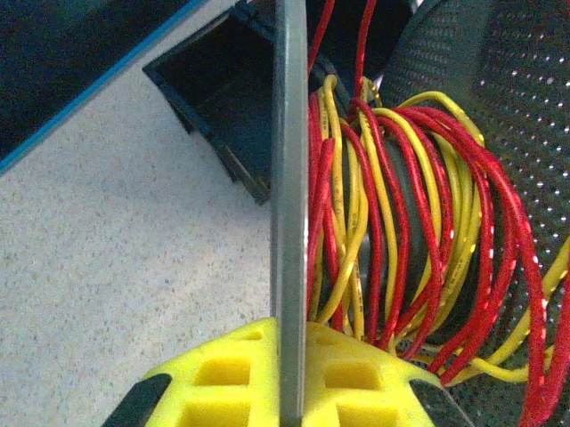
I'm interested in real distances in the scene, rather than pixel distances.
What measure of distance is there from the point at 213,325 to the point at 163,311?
5.1 centimetres

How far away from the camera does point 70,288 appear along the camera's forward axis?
1.139ft

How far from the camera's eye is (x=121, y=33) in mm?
475

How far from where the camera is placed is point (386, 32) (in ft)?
1.21

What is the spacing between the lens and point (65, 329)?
0.33 meters

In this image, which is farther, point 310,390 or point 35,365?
point 35,365

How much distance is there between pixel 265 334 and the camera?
0.08 m

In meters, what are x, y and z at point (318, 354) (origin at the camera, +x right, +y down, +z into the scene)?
(0.007, 0.029, 0.071)

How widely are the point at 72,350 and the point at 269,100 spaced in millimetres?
327

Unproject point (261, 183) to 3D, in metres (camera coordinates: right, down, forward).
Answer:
(-0.022, -0.027, 0.318)

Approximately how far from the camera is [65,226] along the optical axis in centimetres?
37.8

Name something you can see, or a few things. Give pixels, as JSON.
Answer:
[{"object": "spool", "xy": [417, 213]}]

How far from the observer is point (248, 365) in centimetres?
7.0

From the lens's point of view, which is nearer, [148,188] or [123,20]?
[148,188]

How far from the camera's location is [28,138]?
45.5cm

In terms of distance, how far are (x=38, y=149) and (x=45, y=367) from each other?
267 millimetres

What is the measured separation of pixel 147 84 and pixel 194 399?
468 millimetres

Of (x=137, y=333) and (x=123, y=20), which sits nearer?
(x=137, y=333)
